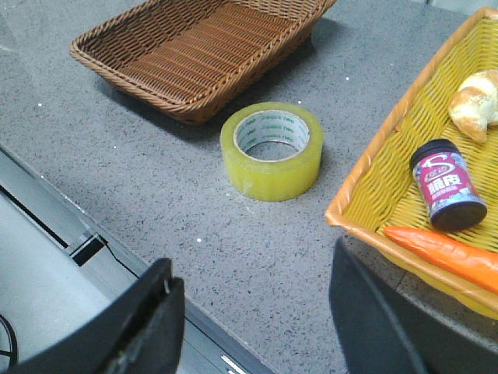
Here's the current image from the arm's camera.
Operator: If the screen darkens row by row starting at the top, which of the bread roll at (x=475, y=103) or the carrot at (x=475, y=264) goes dark first? Return JSON.
Robot: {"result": "the bread roll"}
Operator: Tap the bread roll at (x=475, y=103) on its side farthest from the tape at (x=281, y=179). Does it scoot right or left as the camera sees it? Return JSON.
Robot: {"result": "left"}
Operator: To get the yellow wicker basket at (x=377, y=196) out of the picture by the longest sideways route, do I slide it left or right? Return JSON.
Robot: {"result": "left"}
Operator: A point one quarter of the way from the carrot at (x=475, y=264) toward the tape at (x=281, y=179) lies on which side of the carrot at (x=475, y=264), left or right? Return JSON.
Robot: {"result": "left"}
Operator: Were the photo printed and hung upside down on a wall, which of the carrot at (x=475, y=264) or the bread roll at (x=475, y=103) would be seen nearer the floor? Return JSON.
Robot: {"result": "the bread roll"}
Operator: If someone blew on the yellow wicker basket at (x=377, y=196) from the side facing the middle of the photo, which way would it drift in the image, left or right? Return JSON.
Robot: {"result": "right"}
